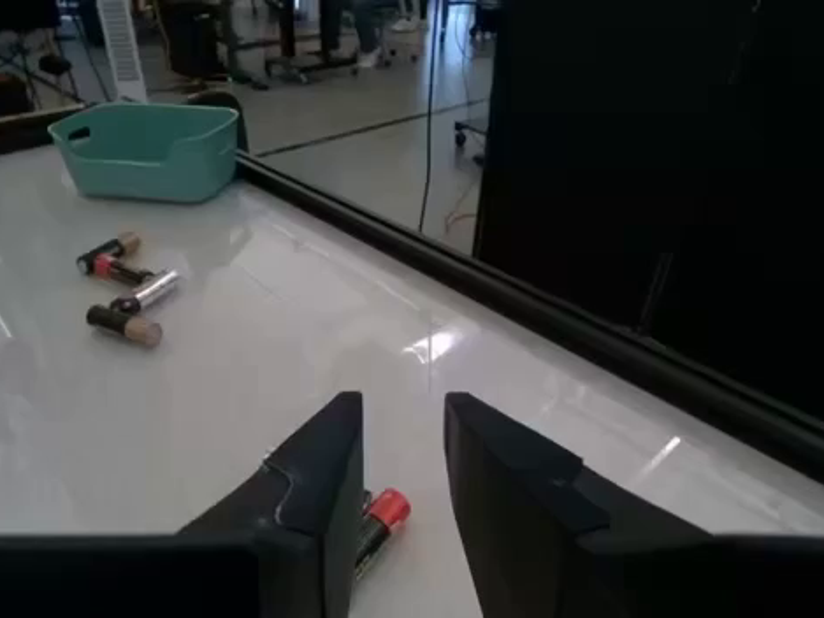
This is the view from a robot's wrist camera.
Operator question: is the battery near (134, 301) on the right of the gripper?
No.
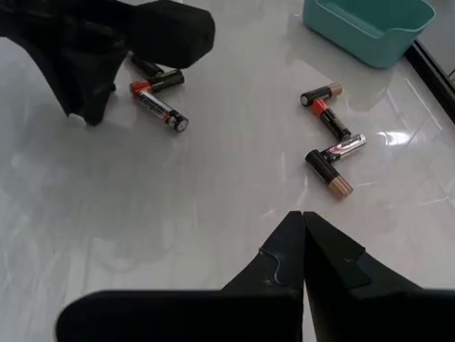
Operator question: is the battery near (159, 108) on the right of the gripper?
No.
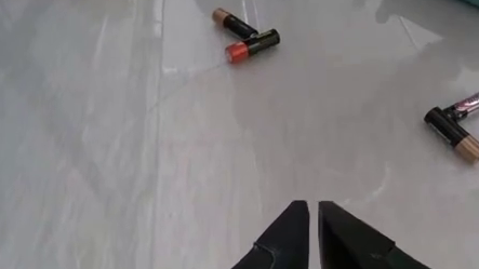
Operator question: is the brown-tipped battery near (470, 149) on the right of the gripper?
Yes.
